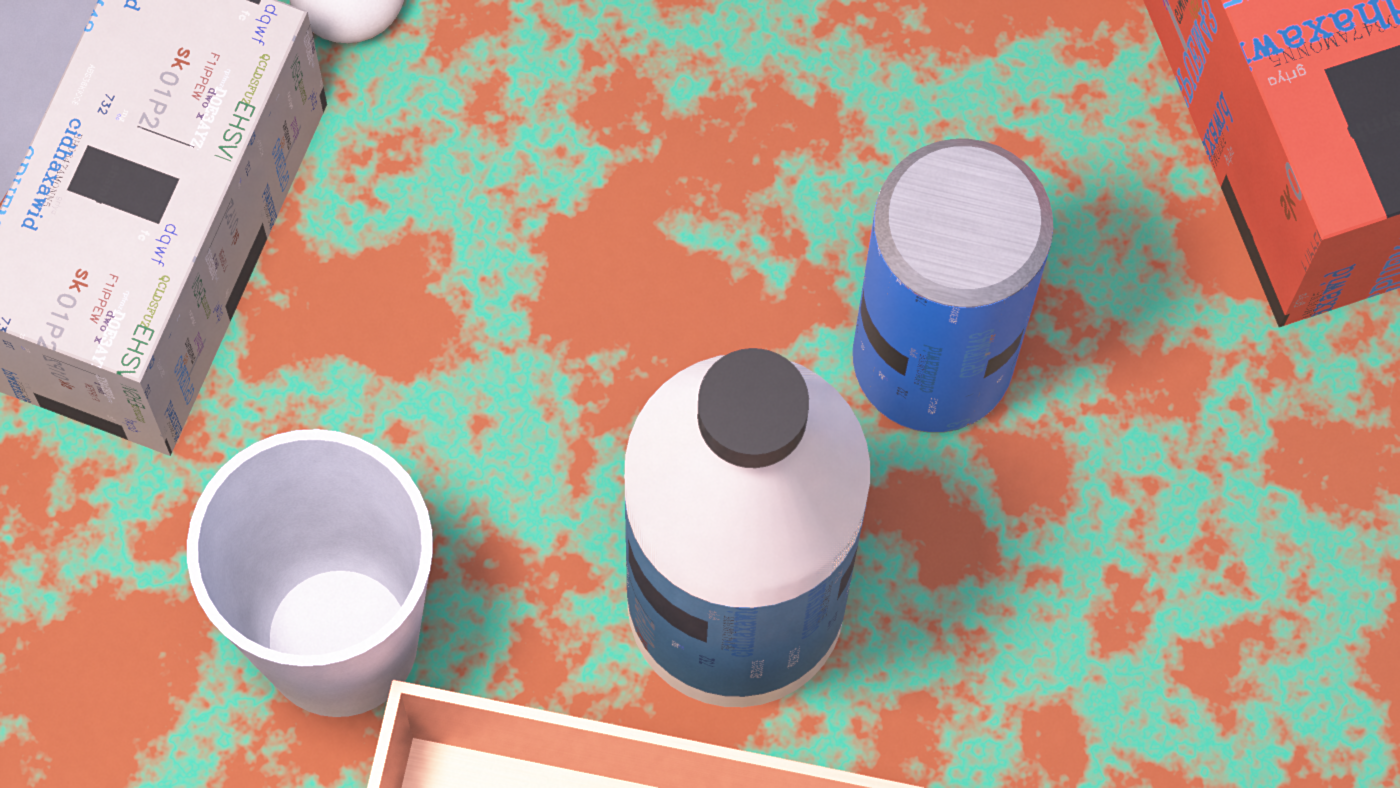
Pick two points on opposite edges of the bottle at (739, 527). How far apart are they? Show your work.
Real size ≈ 6.8 cm
Endpoints: (625, 527), (861, 527)
Size in pixels = 861 − 625 = 236 px
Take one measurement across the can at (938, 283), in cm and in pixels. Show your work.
Real size ≈ 5.1 cm
Endpoints: (865, 272), (1034, 299)
Size in pixels = √((1034 − 865)² + (299 − 272)²) = 171 px
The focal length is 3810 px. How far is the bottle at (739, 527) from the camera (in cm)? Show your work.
Depth = focal length × real size / size in pixels = 3810 × 6.8 / 236 = 109.8 cm
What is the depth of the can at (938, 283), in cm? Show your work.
Depth = focal length × real size / size in pixels = 3810 × 5.1 / 171 = 113.6 cm
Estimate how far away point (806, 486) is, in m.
1.053
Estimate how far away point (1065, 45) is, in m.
1.285
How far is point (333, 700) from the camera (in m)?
1.175
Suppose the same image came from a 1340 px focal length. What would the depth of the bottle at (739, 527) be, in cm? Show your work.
Depth = focal length × real size / size in pixels = 1340 × 6.8 / 236 = 38.6 cm
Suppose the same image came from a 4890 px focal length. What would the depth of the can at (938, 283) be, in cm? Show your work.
Depth = focal length × real size / size in pixels = 4890 × 5.1 / 171 = 145.8 cm
